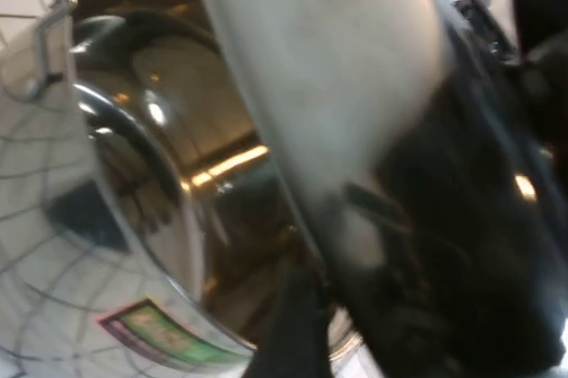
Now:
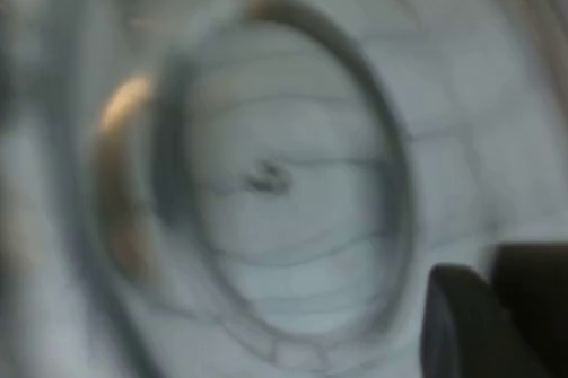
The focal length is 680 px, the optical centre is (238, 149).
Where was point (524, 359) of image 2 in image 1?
on the gripper
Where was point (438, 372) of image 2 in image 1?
on the gripper
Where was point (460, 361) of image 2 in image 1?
on the gripper
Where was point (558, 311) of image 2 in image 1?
on the gripper
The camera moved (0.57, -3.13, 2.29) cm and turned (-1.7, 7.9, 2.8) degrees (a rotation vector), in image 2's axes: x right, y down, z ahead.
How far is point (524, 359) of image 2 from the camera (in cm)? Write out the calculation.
Match in image 1: it moves with the camera, so can't triangulate
Depth: about 8.3 cm
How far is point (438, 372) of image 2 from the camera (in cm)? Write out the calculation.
Match in image 1: it moves with the camera, so can't triangulate
Depth: about 10.2 cm
